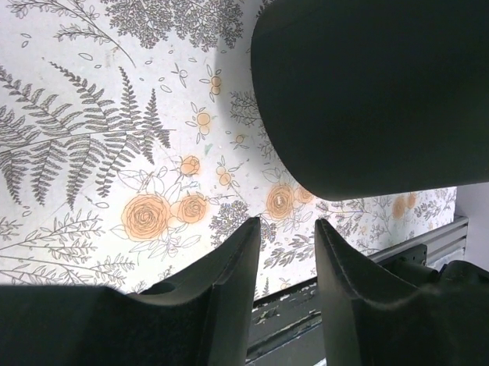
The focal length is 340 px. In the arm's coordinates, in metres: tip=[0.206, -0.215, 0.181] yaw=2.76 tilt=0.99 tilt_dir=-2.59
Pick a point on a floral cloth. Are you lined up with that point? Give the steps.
Floral cloth: at (122, 166)
Going straight down, the gripper lands at: (147, 183)
Gap right in the image ≈ -0.019 m
Gap up in the image ≈ 0.015 m
Image right, in the arm's axes = (cos(yaw), sin(yaw)) = (cos(2.76), sin(2.76)) = (-0.928, 0.372)
Image up, in the arm's axes = (-sin(yaw), cos(yaw)) = (-0.372, -0.928)
Move = gap right × image right + gap up × image up = -0.019 × (-0.928, 0.372) + 0.015 × (-0.372, -0.928) = (0.012, -0.021) m
New position = tip + move = (0.206, -0.215) + (0.012, -0.021) = (0.218, -0.236) m
Length of the move = √(0.012² + (-0.021)²) = 0.024 m
Lined up (within 0.02 m)? 0.024 ≥ 0.02, so no
